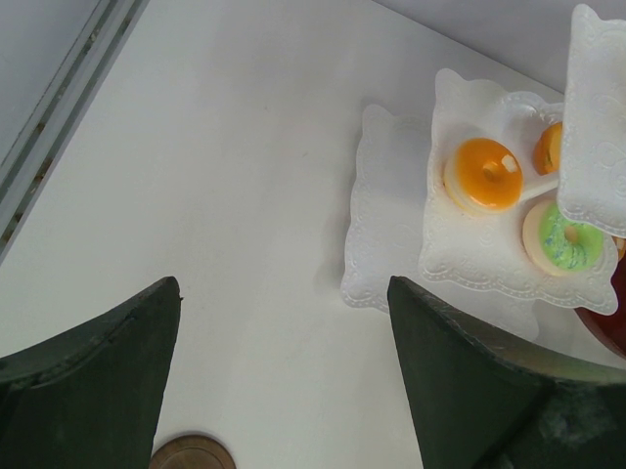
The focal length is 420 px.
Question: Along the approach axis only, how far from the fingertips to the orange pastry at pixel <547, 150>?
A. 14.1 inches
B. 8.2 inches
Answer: B. 8.2 inches

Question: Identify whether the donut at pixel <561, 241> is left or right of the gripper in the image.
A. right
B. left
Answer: A. right

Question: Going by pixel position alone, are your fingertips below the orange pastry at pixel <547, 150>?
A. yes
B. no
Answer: A. yes

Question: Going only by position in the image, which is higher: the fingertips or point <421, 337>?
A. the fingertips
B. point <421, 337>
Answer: A. the fingertips

